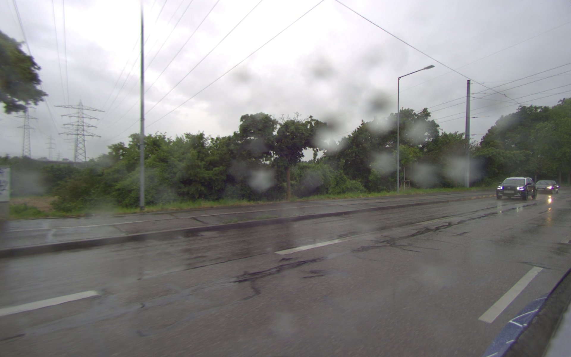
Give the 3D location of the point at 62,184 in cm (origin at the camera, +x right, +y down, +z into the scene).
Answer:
(-1168, 47, 1570)

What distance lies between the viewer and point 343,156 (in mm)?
29220

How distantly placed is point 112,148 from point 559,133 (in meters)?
68.4

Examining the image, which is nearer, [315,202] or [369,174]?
[315,202]

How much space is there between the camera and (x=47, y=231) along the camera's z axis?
6.82m

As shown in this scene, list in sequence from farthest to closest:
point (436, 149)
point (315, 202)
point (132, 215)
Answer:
point (436, 149) → point (315, 202) → point (132, 215)

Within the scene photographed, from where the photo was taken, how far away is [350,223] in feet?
30.3

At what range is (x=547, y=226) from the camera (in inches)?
351

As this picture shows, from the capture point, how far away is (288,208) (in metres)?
11.9

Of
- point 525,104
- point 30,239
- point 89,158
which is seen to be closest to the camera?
point 30,239

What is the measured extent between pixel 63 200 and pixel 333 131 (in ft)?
46.7

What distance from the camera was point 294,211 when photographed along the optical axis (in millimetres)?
11224

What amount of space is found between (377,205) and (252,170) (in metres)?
6.58

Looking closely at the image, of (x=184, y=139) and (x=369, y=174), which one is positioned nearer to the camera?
(x=184, y=139)

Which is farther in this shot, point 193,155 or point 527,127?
point 527,127

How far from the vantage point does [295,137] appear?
15725mm

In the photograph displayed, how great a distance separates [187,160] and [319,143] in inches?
254

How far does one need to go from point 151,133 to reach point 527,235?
1838 cm

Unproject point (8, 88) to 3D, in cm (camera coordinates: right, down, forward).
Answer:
(-668, -204, 721)

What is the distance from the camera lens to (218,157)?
15.9 m

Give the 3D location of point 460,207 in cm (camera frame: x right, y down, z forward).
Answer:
(885, 152, 1459)

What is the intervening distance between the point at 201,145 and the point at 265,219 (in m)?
7.00

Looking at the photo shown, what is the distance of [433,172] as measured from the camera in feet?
113
